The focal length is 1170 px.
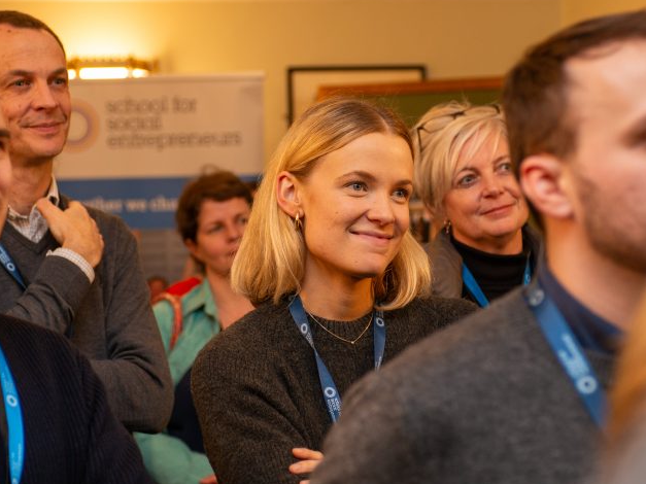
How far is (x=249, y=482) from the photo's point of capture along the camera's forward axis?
7.66 feet

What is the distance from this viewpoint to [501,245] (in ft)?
10.7

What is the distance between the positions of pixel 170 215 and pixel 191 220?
117 inches

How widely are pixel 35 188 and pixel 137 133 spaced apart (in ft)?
15.0

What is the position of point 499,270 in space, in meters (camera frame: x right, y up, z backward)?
(0.49, -0.08, -3.24)

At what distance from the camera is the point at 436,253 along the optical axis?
3261 mm

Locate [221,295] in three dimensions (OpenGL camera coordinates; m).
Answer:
(-0.34, -0.18, -3.93)

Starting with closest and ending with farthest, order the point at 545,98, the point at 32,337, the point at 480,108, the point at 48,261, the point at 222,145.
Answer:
the point at 545,98 → the point at 32,337 → the point at 48,261 → the point at 480,108 → the point at 222,145

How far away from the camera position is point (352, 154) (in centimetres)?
267

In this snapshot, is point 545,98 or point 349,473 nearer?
point 349,473

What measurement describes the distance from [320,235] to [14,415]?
0.87 m

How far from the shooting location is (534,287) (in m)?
1.54

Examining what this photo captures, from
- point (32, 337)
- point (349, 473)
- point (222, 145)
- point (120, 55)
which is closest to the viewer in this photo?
point (349, 473)

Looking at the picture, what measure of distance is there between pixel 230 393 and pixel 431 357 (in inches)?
42.5

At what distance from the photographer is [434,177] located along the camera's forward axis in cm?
330

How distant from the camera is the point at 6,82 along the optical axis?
3.02 m

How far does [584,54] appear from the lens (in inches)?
63.1

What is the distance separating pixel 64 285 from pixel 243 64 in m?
6.46

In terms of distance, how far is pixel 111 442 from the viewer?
2.15m

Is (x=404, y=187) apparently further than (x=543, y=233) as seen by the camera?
Yes

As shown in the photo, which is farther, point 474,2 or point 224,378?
point 474,2

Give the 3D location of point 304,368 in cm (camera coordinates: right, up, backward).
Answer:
(-4, -27, -247)

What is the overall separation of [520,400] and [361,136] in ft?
4.52
